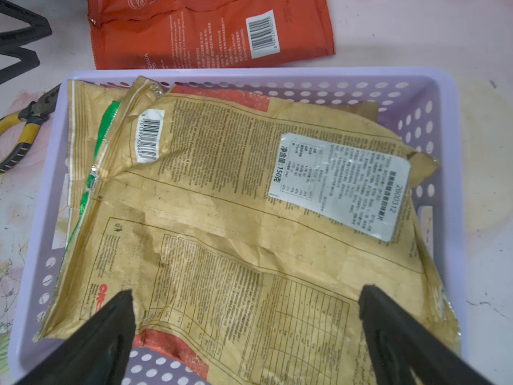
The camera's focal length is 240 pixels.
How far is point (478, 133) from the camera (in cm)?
23.9
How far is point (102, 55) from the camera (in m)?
0.311
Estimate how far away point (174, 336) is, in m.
0.198
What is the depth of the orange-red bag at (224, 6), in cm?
28.7
